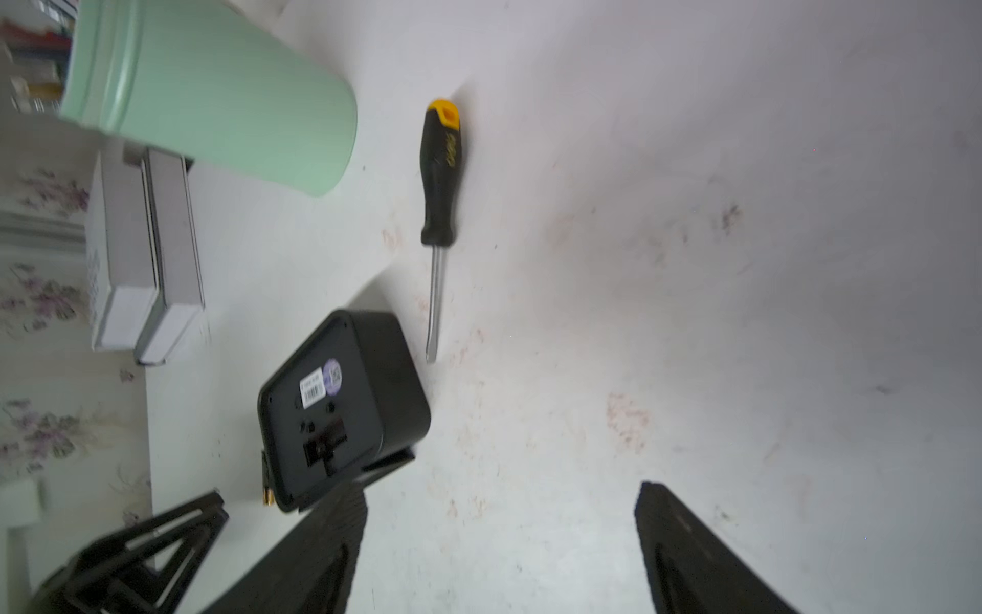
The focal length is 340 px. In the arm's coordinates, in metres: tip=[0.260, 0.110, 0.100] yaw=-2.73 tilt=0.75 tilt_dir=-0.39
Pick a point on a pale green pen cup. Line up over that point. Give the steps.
Pale green pen cup: at (182, 80)
Spot straight below the gripper: (600, 420)
Offset right in the image ≈ -0.220 m
Offset up in the image ≈ 0.182 m
Image right, in the arm's axes = (cos(yaw), sin(yaw)) = (cos(-2.73), sin(-2.73)) = (-0.916, -0.400)
Image up, in the arm's axes = (-sin(yaw), cos(yaw)) = (0.400, -0.916)
Move = offset right · image right + offset up · image up = -0.220 · (-0.916, -0.400) + 0.182 · (0.400, -0.916) = (0.274, -0.079) m
Goal = tip + move = (0.260, 0.110) + (0.274, -0.079) = (0.534, 0.031) m
Distance to move = √(0.274² + (-0.079)²) = 0.285 m
Lined up before the move (within 0.02 m)? 0.285 ≥ 0.02, so no
